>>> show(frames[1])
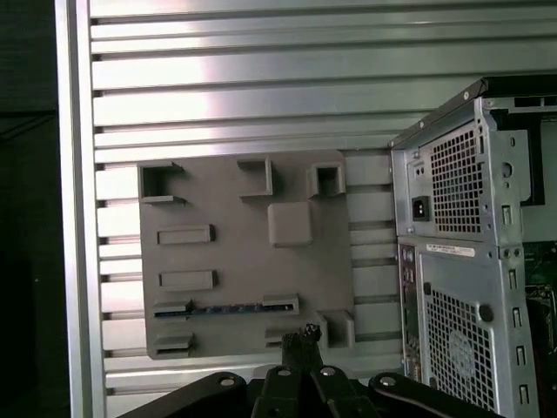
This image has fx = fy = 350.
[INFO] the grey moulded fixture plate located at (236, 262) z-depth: 36.0 cm
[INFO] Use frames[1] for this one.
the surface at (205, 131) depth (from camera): 37.1 cm
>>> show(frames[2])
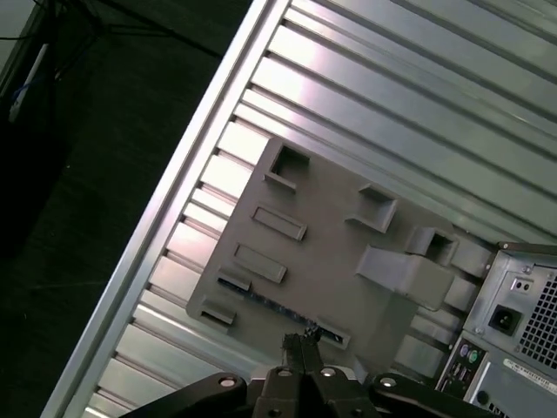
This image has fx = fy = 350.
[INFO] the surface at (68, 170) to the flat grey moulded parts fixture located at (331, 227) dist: 114.7 cm
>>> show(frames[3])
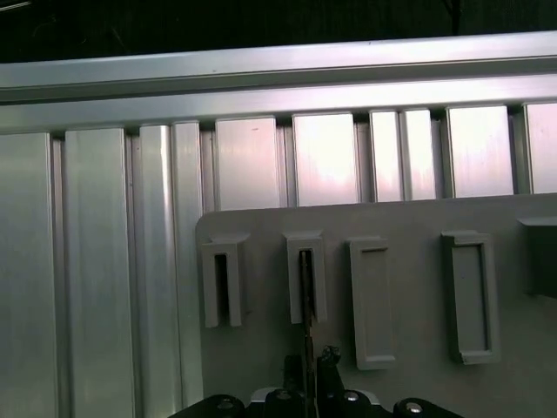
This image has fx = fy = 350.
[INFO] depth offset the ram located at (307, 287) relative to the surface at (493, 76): -2.9 cm
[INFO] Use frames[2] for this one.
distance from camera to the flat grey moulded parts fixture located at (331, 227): 35.9 cm
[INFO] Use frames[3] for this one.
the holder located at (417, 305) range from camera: 16.7 cm
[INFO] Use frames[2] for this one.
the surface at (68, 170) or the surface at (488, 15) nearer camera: The surface at (488, 15)
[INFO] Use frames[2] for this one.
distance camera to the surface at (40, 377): 116.3 cm
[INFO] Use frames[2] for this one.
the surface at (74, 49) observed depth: 113.3 cm
